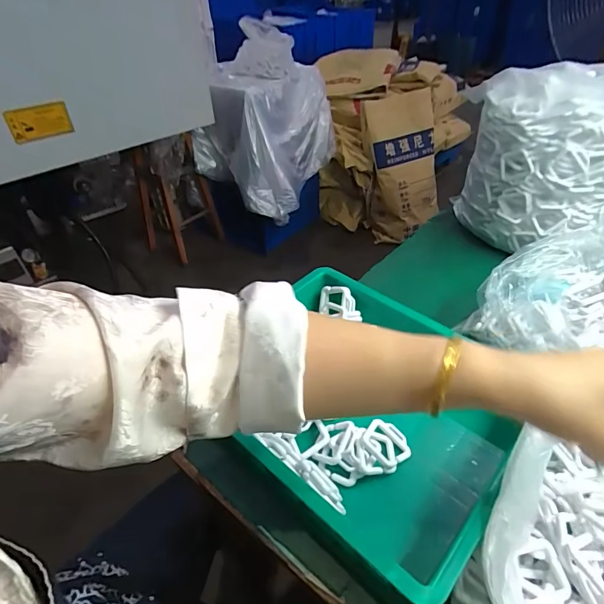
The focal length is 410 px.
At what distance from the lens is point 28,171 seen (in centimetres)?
118.0

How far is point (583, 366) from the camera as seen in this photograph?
0.25 metres

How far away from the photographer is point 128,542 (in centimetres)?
58.2

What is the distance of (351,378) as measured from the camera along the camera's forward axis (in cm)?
28.5

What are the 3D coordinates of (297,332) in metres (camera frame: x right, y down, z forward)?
(-0.002, 0.022, 0.279)

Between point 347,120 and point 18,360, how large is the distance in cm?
249.5

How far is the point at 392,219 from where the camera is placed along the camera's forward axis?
7.370 feet

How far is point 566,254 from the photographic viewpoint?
0.54 m

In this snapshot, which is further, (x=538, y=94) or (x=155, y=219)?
(x=155, y=219)

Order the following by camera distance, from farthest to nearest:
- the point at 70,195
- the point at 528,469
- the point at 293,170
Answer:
the point at 293,170, the point at 70,195, the point at 528,469

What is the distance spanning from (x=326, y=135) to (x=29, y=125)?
1.45 meters

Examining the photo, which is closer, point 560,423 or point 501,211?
point 560,423

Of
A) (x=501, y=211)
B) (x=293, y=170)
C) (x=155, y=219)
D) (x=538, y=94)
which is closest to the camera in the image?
(x=538, y=94)

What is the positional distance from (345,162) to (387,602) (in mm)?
2084

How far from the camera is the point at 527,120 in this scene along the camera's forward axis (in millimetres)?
608

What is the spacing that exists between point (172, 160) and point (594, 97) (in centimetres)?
162.8

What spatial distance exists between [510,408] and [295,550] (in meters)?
0.26

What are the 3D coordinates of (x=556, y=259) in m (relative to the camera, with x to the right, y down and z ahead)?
(0.352, -0.058, 0.540)

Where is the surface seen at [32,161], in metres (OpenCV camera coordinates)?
(-0.718, -0.376, 1.166)

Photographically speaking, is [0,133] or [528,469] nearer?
[528,469]

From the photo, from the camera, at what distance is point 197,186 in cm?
212.6

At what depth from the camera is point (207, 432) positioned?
0.966 ft

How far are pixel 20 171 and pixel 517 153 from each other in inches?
48.23
